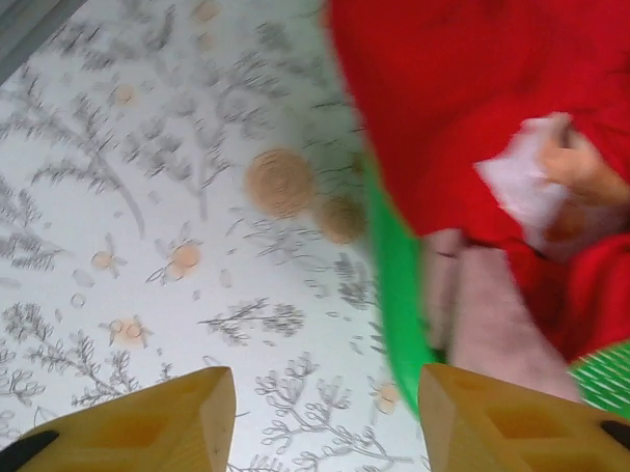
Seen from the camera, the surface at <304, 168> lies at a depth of 0.235 m.
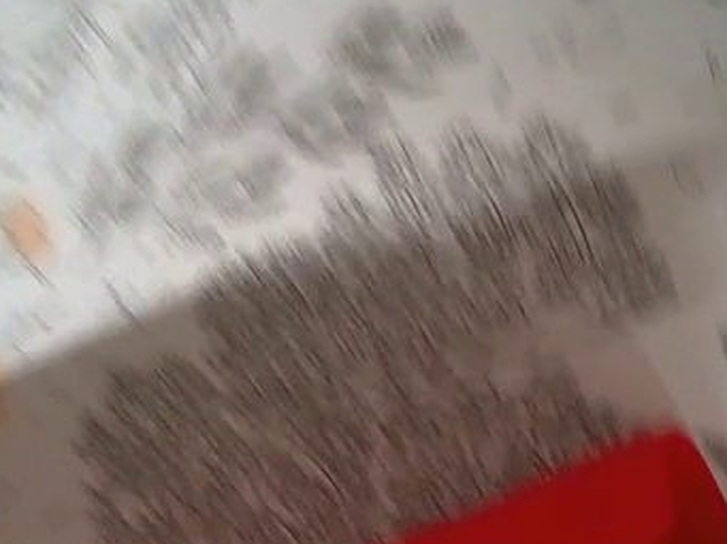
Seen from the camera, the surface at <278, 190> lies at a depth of 0.194 m.
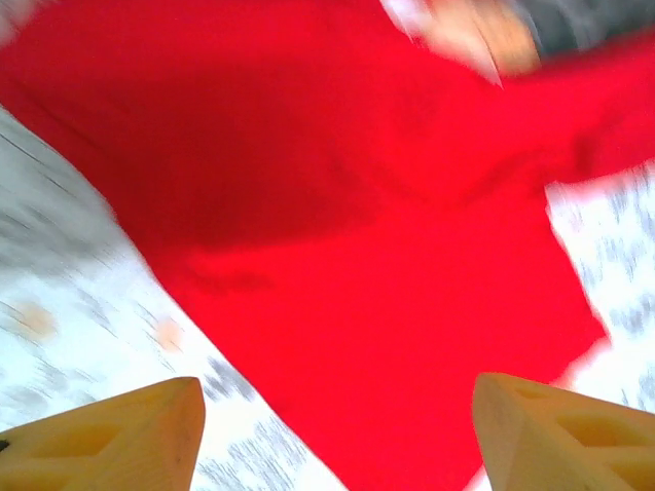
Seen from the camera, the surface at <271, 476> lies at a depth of 0.204 m.
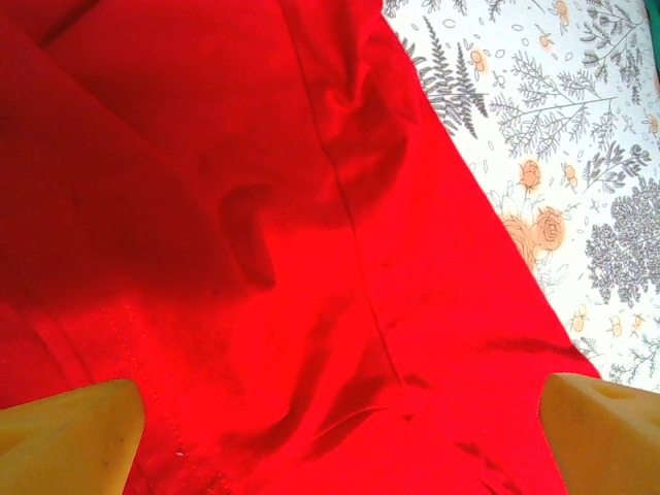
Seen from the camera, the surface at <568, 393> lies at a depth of 0.083 m.
